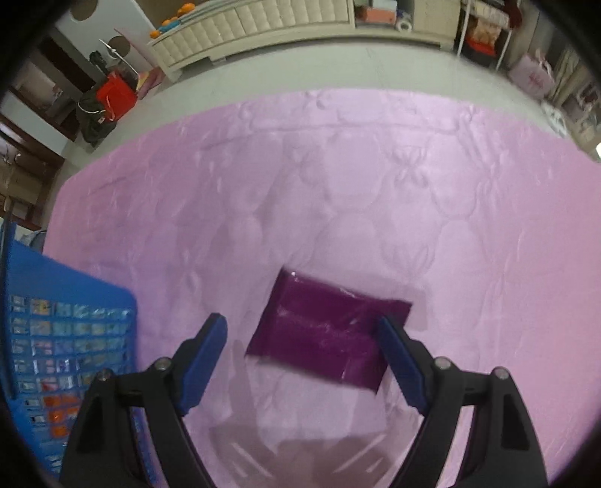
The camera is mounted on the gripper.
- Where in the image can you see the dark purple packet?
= (323, 338)
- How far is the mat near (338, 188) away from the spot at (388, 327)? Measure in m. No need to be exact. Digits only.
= 0.08
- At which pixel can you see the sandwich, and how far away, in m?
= can't see any sandwich
